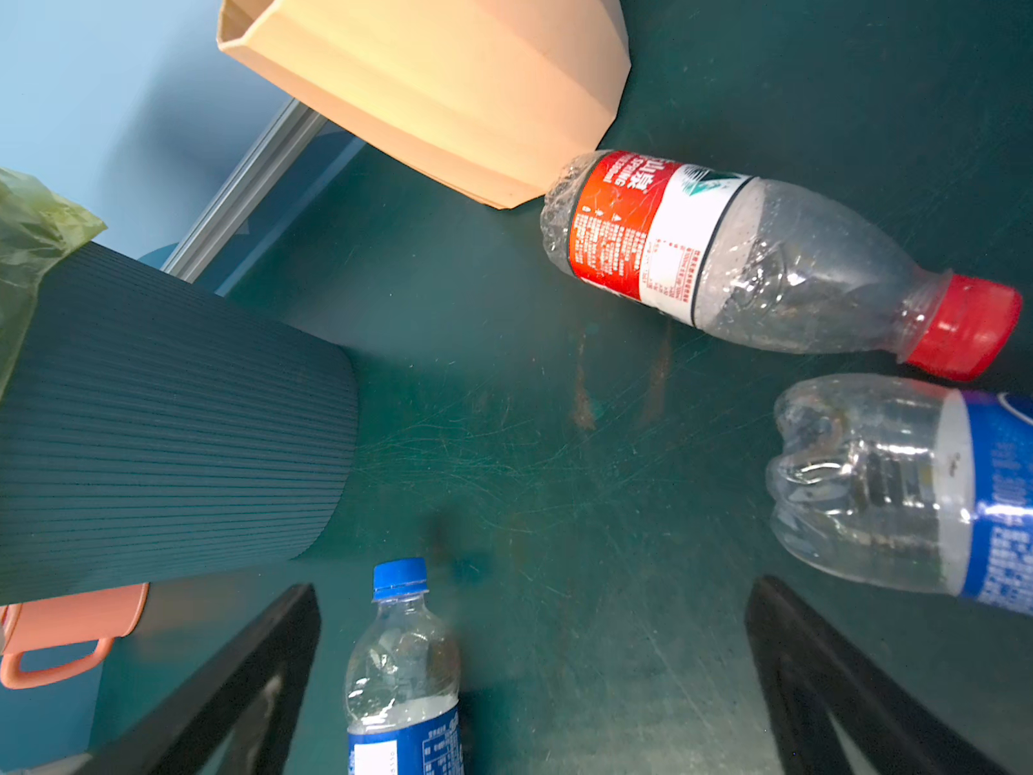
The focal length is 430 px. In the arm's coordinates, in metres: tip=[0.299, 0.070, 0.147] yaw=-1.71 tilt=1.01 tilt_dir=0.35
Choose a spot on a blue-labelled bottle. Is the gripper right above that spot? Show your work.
Blue-labelled bottle: at (968, 496)
Where the gripper would land: (692, 573)
Offset right in the picture ≈ 0.088 m
Offset up in the picture ≈ 0.021 m
Picture right, in the arm's axes = (cos(yaw), sin(yaw)) = (cos(-1.71), sin(-1.71)) = (-0.139, -0.990)
Picture up, in the arm's axes = (-sin(yaw), cos(yaw)) = (0.990, -0.139)
Move = offset right × picture right + offset up × picture up = 0.088 × (-0.139, -0.990) + 0.021 × (0.990, -0.139) = (0.009, -0.090) m
Goal = tip + move = (0.299, 0.070) + (0.009, -0.090) = (0.308, -0.020) m
Length of the move = √(0.009² + (-0.090)²) = 0.090 m
Lined up (within 0.02 m)? 0.090 ≥ 0.02, so no
